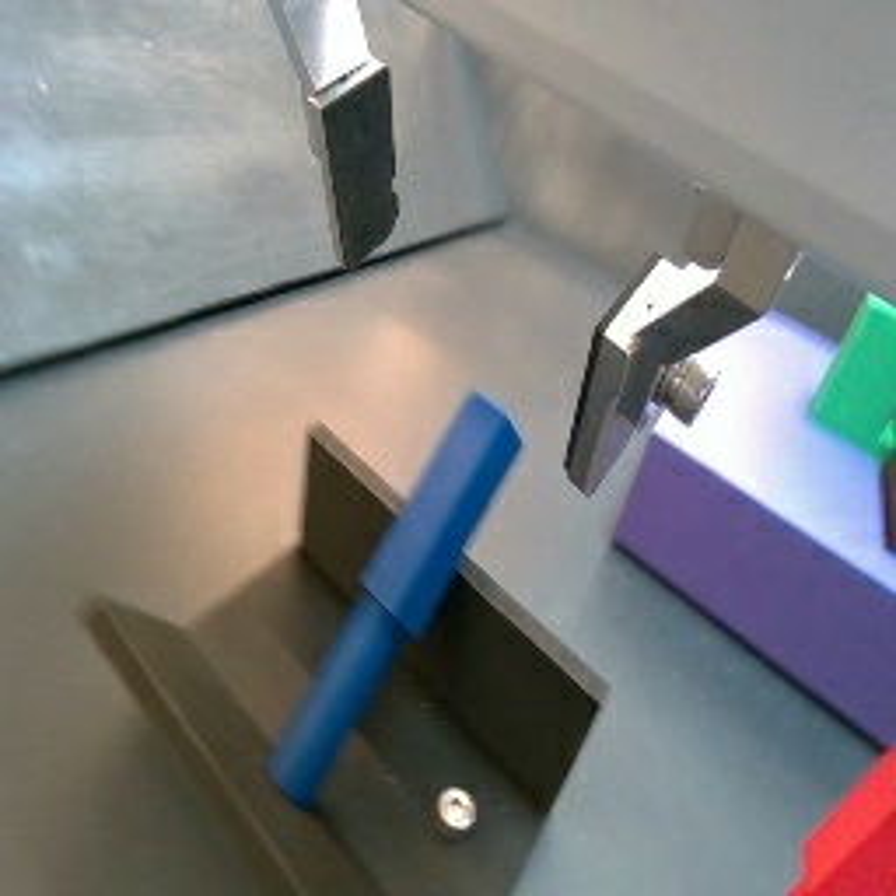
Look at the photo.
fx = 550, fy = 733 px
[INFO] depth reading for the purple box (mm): 231
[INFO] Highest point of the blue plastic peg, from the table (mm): 83
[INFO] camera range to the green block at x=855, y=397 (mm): 282
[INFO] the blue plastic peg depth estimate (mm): 153
